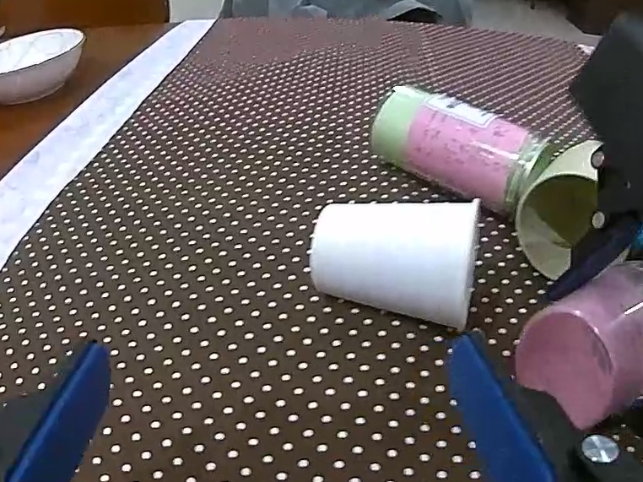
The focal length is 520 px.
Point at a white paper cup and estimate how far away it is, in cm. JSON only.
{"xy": [391, 262], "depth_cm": 26.3}
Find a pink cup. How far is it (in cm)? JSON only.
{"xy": [597, 350], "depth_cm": 17.8}
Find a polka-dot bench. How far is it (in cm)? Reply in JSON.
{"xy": [188, 401], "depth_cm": 24.9}
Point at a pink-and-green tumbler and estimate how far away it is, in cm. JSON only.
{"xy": [456, 147], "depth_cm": 35.4}
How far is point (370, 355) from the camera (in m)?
0.27
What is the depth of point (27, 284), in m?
0.32
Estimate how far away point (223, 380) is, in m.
0.26
